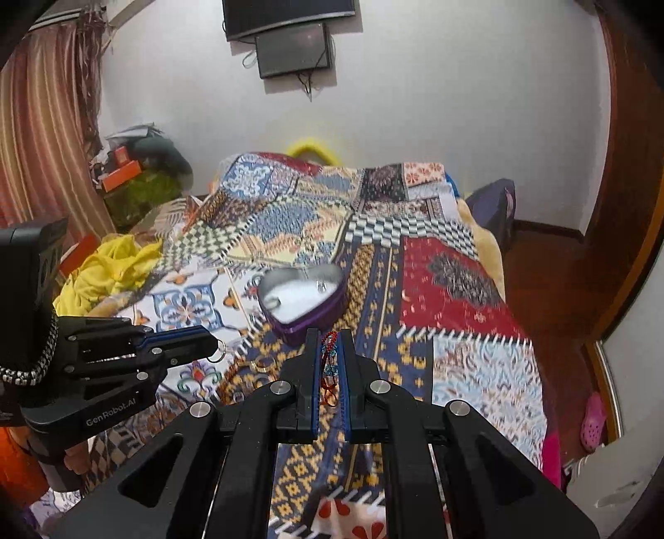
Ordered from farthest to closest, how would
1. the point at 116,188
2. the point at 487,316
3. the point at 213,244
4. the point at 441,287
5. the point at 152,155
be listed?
the point at 152,155
the point at 116,188
the point at 213,244
the point at 441,287
the point at 487,316

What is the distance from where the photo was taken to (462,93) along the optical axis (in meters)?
0.977

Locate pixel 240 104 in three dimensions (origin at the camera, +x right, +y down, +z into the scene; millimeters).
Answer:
(-505, -1031, 1248)

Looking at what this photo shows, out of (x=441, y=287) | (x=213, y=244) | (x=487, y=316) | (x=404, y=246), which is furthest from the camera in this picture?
(x=213, y=244)

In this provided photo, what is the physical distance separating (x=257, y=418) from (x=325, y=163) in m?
1.499

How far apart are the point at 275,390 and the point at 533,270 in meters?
1.618

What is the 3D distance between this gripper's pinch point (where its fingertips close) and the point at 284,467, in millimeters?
115

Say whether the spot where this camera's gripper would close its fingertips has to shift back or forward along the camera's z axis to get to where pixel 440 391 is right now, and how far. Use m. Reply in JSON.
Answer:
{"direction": "forward", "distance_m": 0.049}

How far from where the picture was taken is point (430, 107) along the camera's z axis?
1.084m

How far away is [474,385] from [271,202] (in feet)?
1.963

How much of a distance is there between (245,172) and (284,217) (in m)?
0.353

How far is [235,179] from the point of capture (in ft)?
2.225

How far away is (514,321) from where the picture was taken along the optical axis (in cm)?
23.6

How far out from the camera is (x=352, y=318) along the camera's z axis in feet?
0.873

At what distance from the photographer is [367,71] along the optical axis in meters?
1.027

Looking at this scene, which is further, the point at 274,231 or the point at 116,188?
the point at 116,188

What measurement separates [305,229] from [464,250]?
0.281m

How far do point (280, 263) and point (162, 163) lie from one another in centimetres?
164.3

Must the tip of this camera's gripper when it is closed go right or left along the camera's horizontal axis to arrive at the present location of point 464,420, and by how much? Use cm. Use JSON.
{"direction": "right", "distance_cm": 4.0}

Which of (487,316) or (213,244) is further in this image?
(213,244)

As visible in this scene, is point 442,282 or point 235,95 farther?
point 235,95

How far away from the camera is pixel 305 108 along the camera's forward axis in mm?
1232

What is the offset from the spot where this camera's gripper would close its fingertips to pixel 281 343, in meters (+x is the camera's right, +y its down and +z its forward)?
(-0.044, 0.035, 0.127)

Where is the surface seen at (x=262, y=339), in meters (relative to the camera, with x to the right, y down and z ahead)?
(-0.066, 0.071, 0.267)

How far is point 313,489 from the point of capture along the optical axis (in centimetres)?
13.4

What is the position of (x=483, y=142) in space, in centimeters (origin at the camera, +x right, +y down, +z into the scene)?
(91.7, -75.9, 112.3)

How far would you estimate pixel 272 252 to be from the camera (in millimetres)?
380
